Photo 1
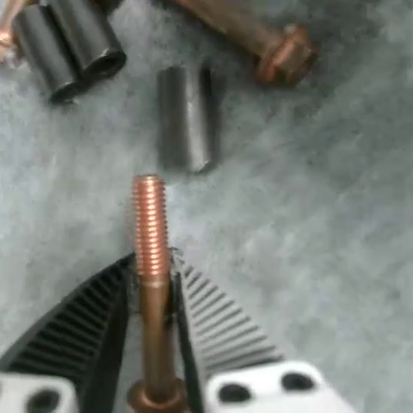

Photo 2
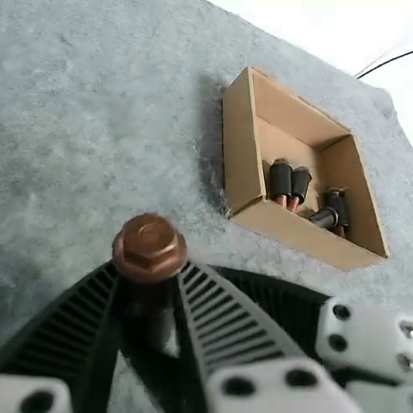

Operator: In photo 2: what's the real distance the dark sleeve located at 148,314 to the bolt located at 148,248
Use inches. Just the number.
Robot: 0.9
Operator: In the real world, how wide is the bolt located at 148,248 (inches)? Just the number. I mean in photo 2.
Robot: 0.9
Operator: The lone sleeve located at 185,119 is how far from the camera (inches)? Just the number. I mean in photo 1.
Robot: 4.8
